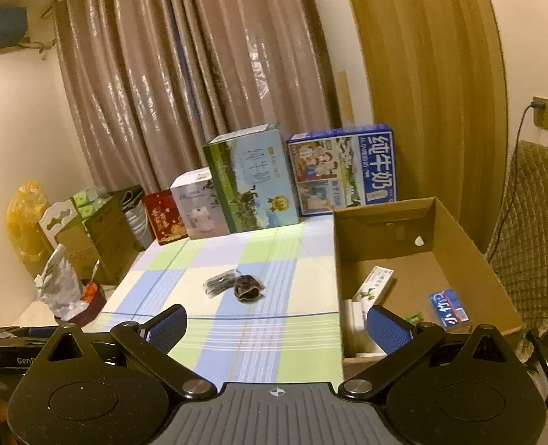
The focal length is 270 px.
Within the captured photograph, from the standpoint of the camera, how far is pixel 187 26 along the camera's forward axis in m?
1.266

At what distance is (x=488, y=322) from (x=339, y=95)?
4.533 feet

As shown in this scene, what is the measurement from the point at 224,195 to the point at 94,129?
1.629 m

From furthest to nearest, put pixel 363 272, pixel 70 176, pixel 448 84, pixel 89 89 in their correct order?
pixel 70 176
pixel 89 89
pixel 448 84
pixel 363 272

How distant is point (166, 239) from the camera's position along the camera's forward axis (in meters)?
0.830

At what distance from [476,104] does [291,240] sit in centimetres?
72.8

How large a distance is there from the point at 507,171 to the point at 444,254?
593 millimetres

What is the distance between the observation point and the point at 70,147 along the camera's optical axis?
1.700 metres

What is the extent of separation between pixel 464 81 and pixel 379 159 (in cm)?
41.3

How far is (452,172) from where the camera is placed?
29.46 inches

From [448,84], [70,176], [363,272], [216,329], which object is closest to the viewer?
[216,329]

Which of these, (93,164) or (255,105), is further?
(93,164)

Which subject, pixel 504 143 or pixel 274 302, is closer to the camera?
pixel 274 302

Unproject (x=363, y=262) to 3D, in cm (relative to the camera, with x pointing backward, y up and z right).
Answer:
(-55.3, -8.2, 18.7)

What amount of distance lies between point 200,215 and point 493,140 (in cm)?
98.1

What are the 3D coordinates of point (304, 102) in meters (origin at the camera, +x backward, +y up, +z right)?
(-1.483, 0.698, 0.175)

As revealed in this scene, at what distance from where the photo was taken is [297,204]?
2.488 feet

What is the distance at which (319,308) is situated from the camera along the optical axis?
1.571ft

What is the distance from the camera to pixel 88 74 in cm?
143.0

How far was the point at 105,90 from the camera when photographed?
1471mm

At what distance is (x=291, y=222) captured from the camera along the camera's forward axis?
2.515 feet

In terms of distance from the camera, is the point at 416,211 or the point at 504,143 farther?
the point at 504,143

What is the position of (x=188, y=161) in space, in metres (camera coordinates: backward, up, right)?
(-1.678, 0.393, -0.545)
